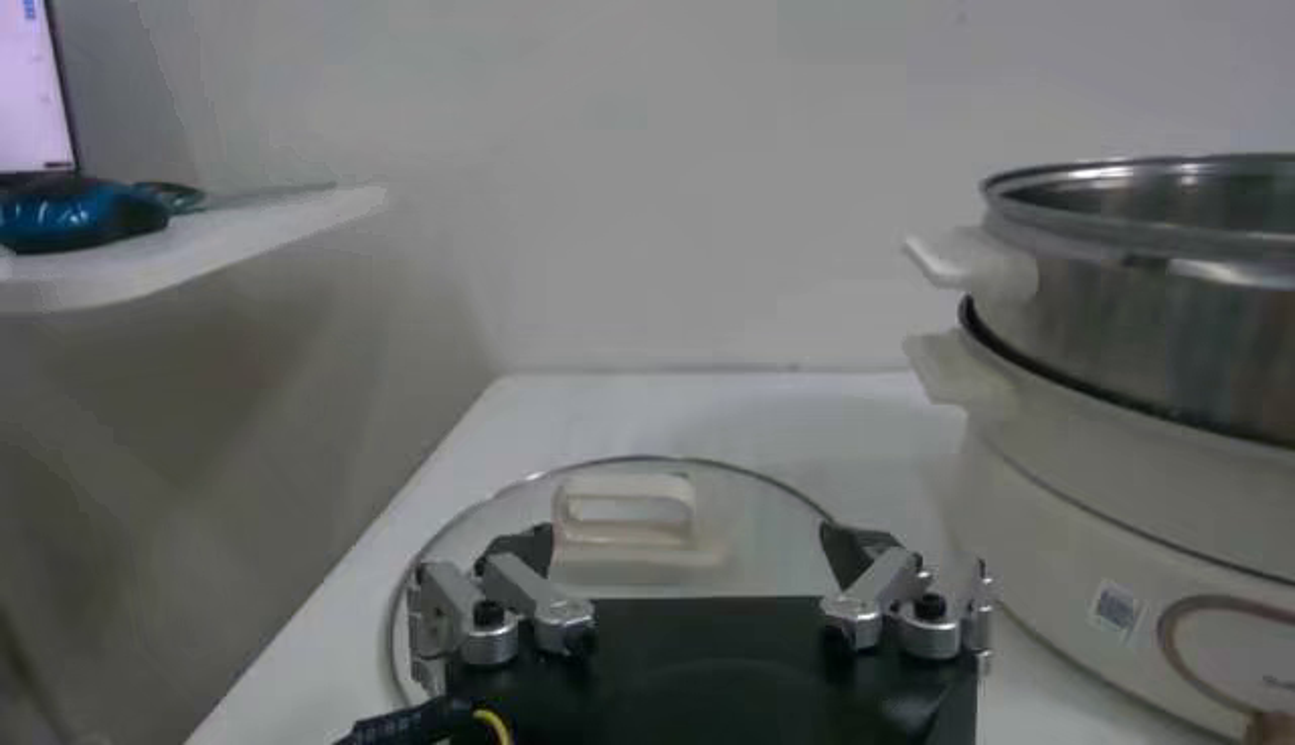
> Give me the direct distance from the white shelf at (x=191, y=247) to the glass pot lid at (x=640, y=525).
~29.4 cm
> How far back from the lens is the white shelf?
~36.3 cm
